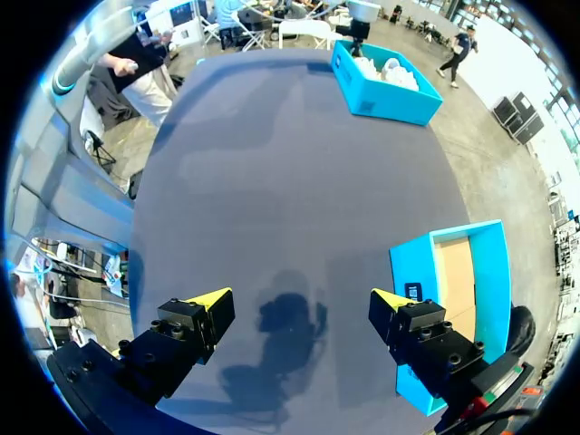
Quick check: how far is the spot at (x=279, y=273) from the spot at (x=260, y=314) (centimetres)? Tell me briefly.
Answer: Approximately 9.0 cm.
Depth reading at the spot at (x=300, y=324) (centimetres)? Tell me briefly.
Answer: Approximately 33.1 cm.
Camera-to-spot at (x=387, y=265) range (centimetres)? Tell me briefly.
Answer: Roughly 37.5 cm.
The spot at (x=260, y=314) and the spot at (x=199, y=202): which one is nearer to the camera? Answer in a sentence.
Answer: The spot at (x=260, y=314) is the nearer one.
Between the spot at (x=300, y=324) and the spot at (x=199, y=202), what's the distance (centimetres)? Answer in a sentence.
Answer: I get 34.1 cm.
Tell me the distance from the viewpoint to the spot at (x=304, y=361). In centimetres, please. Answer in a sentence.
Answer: The spot at (x=304, y=361) sits about 30.7 cm away.
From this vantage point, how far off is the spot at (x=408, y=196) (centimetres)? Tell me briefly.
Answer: Close to 42.9 cm.
